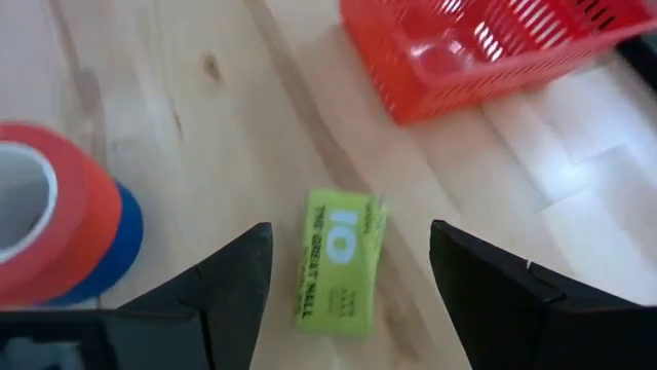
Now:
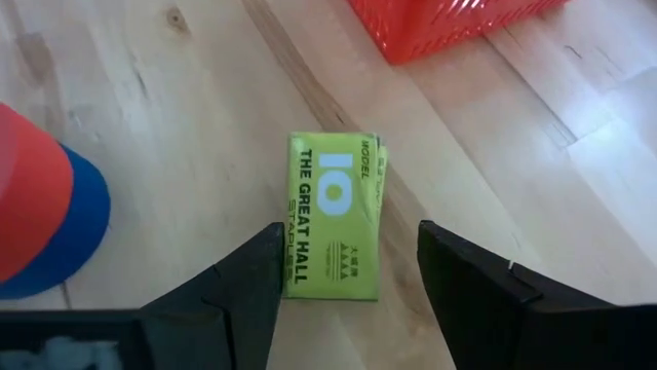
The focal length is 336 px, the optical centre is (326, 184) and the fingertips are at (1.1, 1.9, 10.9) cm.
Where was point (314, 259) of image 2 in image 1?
[319, 299]
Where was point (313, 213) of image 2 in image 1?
[322, 259]
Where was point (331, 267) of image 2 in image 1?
[332, 307]
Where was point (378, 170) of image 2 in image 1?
[378, 225]
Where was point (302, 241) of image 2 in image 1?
[310, 282]
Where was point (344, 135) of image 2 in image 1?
[352, 195]
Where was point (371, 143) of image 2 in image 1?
[373, 205]
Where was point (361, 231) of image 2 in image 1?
[359, 278]
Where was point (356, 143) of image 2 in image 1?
[361, 204]
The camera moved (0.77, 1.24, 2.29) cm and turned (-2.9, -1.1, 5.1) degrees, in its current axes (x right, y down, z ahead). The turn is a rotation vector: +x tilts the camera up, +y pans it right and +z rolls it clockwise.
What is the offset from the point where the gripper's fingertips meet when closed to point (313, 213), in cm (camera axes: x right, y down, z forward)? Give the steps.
Match in image 1: (322, 259)
Lens distortion: small
Without the rotation = (322, 259) rotated by (2.9, 1.1, -5.1) degrees = (334, 241)
Shift in y = 241 − 213 = 28 px
Pixels from centre = 241 − 184 = 57 px
Depth = (focal length × move down − pixels from centre × move ahead) ÷ shift = (336 × 1.24 − 57 × 2.29) ÷ 28 = (416.64 − 130.53) ÷ 28 = 286.11 ÷ 28 = 10.2 cm
Right of the camera = (x − centre x) × depth ÷ focal length = (313 − 326) × 10.2 ÷ 336 = -0.4 cm
Down from the camera = (y − centre y) × depth ÷ focal length = (213 − 184) × 10.2 ÷ 336 = 0.9 cm
Offset = (right, down, depth) − fingertips = (-0.4, 0.9, 10.2) − (1.1, 1.9, 10.9) = (-1.5, -1.0, -0.7) cm
Is that point where the fingertips would close? maybe
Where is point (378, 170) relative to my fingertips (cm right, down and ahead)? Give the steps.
Match in image 1: (378, 225)
Lens distortion: small
Without the rotation = (378, 225) rotated by (2.9, 1.1, -5.1) degrees = (387, 203)
Shift in y = 203 − 170 = 33 px
Pixels from centre = 203 − 184 = 19 px
Depth = (focal length × move down − pixels from centre × move ahead) ÷ shift = (336 × 1.24 − 19 × 2.29) ÷ 33 = (416.64 − 43.51) ÷ 33 = 373.13 ÷ 33 = 11.3 cm
Right of the camera = (x − centre x) × depth ÷ focal length = (378 − 326) × 11.3 ÷ 336 = 1.7 cm
Down from the camera = (y − centre y) × depth ÷ focal length = (170 − 184) × 11.3 ÷ 336 = -0.5 cm
Offset = (right, down, depth) − fingertips = (1.7, -0.5, 11.3) − (1.1, 1.9, 10.9) = (0.6, -2.4, 0.4) cm
Is that point where the fingertips would close? no
